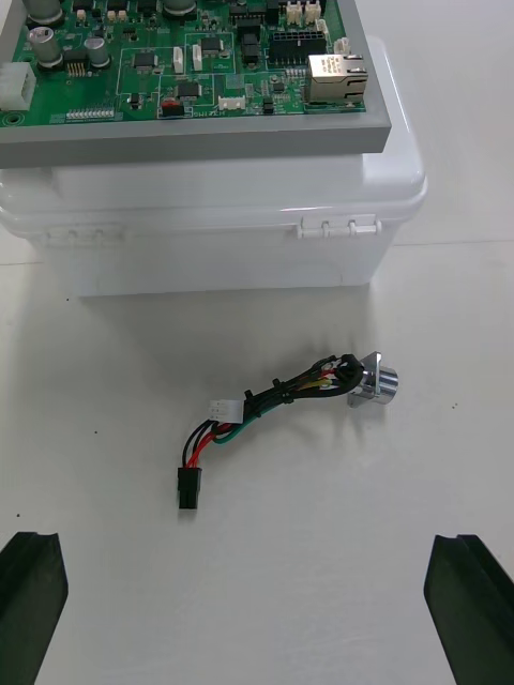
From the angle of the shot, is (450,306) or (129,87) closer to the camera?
(129,87)

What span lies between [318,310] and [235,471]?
5.38 inches

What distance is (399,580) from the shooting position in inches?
9.88

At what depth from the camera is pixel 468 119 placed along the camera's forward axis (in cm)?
42.0

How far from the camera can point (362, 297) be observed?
0.334m

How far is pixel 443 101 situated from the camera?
0.432 metres

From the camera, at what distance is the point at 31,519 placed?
264 millimetres

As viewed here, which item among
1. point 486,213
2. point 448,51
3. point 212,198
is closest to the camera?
point 212,198

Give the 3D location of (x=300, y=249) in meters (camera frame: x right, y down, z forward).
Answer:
(0.032, -0.062, 0.276)

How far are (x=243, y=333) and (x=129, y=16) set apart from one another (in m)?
0.203

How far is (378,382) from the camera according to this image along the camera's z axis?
0.267 meters

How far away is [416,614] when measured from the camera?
243mm

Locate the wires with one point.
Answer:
(230, 427)

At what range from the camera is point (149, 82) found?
0.202 meters

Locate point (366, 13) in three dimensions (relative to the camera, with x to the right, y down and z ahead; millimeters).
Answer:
(139, -397, 499)

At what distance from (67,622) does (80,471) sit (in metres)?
0.085

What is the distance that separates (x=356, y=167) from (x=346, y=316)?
0.130 m

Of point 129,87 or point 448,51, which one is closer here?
point 129,87
